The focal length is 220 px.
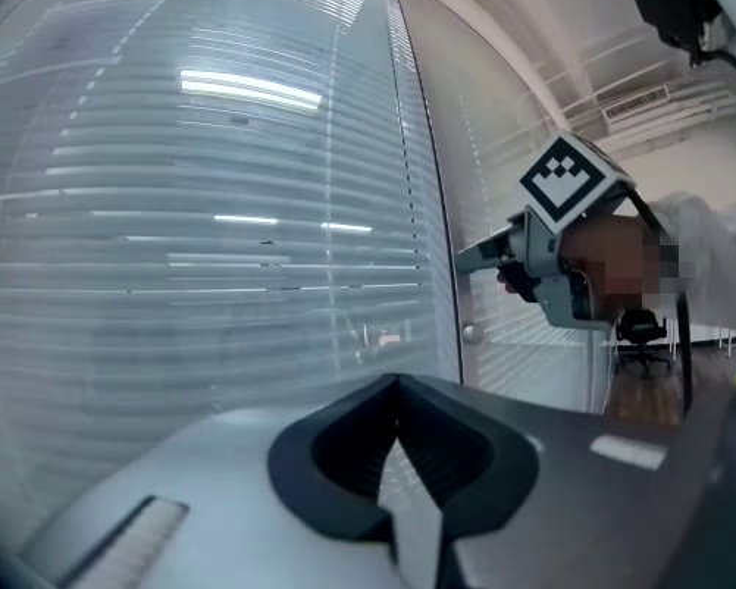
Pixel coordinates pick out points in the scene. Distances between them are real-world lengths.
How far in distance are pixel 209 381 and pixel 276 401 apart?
0.05 meters

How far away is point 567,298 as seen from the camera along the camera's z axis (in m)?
0.14

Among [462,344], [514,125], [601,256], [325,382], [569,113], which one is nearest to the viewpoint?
[601,256]

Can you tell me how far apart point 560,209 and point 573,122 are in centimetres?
314.1

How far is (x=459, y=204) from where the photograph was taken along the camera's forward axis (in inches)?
11.32

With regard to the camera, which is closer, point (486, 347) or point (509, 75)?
point (486, 347)

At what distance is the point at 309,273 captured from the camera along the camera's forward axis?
0.626 ft

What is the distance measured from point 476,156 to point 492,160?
6.6cm

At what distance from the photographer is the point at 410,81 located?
26.5cm

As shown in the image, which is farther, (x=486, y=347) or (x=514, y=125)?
(x=514, y=125)

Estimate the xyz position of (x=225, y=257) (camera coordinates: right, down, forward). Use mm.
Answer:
(-112, -27, 160)

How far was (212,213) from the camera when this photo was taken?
154 millimetres

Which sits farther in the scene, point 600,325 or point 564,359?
point 564,359

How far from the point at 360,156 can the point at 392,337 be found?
0.20 meters

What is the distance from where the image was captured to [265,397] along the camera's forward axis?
0.17 meters

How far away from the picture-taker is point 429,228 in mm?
257

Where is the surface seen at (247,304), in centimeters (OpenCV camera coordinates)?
(-9.5, 0.9, 16.7)

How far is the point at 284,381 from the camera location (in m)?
0.18

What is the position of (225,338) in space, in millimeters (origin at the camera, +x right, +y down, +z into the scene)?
(-109, 35, 158)

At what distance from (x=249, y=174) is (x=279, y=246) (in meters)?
0.07

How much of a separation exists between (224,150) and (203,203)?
0.05 metres

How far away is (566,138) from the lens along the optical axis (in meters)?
0.10

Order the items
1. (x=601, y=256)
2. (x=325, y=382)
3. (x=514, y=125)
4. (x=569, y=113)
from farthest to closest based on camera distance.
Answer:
(x=569, y=113), (x=514, y=125), (x=325, y=382), (x=601, y=256)
